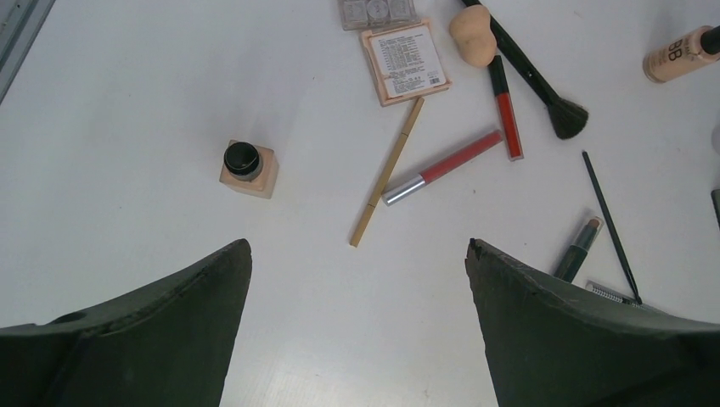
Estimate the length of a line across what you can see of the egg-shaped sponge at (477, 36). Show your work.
Physical size ≈ 3.5 cm
Edge pixels: (454, 42), (493, 33)
Apparent size = √((493 − 454)² + (42 − 33)²) = 40 px
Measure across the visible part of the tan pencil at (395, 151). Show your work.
Physical size ≈ 15.3 cm
Edge pixels: (352, 245), (421, 98)
Apparent size = √((421 − 352)² + (245 − 98)²) = 162 px
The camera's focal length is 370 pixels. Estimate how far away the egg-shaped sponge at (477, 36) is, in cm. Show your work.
Depth = focal length × physical size ÷ apparent size = 370 × 3.5 ÷ 40 = 32.4 cm
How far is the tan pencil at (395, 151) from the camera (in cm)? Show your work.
Depth = focal length × physical size ÷ apparent size = 370 × 15.3 ÷ 162 = 34.9 cm
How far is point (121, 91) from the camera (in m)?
0.307
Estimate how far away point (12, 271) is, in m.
0.284
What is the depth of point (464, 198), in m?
0.349
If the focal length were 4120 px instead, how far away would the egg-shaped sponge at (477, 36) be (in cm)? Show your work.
Depth = focal length × physical size ÷ apparent size = 4120 × 3.5 ÷ 40 = 360.5 cm
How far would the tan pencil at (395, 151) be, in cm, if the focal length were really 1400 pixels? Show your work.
Depth = focal length × physical size ÷ apparent size = 1400 × 15.3 ÷ 162 = 132.2 cm
